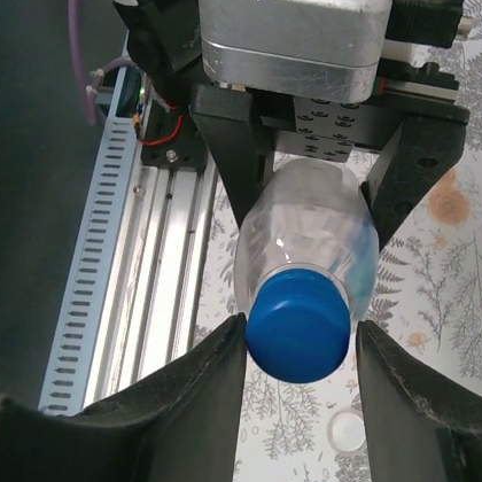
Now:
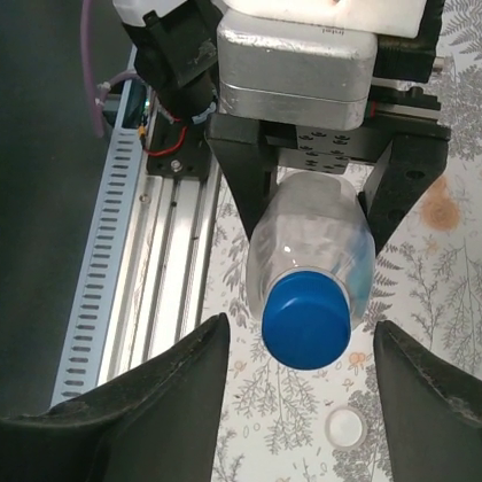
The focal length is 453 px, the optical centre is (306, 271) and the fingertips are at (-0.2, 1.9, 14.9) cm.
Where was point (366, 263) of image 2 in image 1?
[368, 259]
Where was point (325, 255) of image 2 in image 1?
[323, 250]
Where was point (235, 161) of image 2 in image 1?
[225, 141]
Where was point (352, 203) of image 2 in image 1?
[355, 193]
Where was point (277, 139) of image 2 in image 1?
[273, 120]
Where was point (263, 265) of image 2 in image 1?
[253, 260]
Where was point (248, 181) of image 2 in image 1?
[239, 165]
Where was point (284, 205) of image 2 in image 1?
[279, 194]
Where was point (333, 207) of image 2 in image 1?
[333, 196]
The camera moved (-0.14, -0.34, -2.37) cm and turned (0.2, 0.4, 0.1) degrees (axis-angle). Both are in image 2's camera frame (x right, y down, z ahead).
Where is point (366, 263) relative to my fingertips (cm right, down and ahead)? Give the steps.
Same point in image 1: (368, 259)
Lens distortion: small
Without the rotation = (368, 259) rotated by (-0.2, -0.4, -0.1) degrees = (365, 260)
Shift in y = 260 − 263 = -3 px, too small to triangulate
Depth by eye ≈ 19.1 cm
Right of the camera = (x − centre x) × depth / focal length = (366 − 306) × 19.1 / 453 = 2.5 cm
Down from the camera = (y − centre y) × depth / focal length = (263 − 271) × 19.1 / 453 = -0.3 cm
Offset = (right, down, depth) − fingertips = (2.5, -0.3, 19.1) − (-0.2, 1.9, 14.9) = (2.7, -2.2, 4.2) cm
Would the fingertips close on that exact spot? no
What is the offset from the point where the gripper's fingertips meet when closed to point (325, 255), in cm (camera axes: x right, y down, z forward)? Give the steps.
Same point in image 1: (323, 250)
Lens distortion: small
Without the rotation = (323, 250) rotated by (-0.2, -0.4, -0.1) degrees = (320, 252)
Shift in x = 320 − 325 = -5 px, too small to triangulate
Depth by eye ≈ 17.8 cm
Right of the camera = (x − centre x) × depth / focal length = (325 − 306) × 17.8 / 453 = 0.7 cm
Down from the camera = (y − centre y) × depth / focal length = (255 − 271) × 17.8 / 453 = -0.6 cm
Offset = (right, down, depth) − fingertips = (0.7, -0.6, 17.8) − (-0.2, 1.9, 14.9) = (0.9, -2.5, 2.9) cm
Would the fingertips close on that exact spot? no
